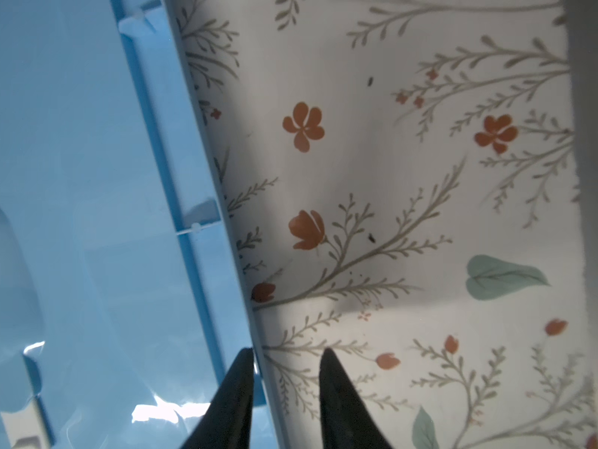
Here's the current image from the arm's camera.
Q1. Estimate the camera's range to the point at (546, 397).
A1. roughly 0.11 metres

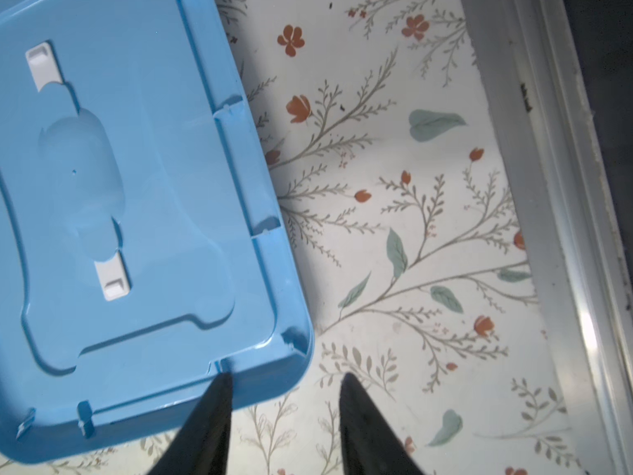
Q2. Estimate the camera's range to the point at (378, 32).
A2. roughly 0.17 metres

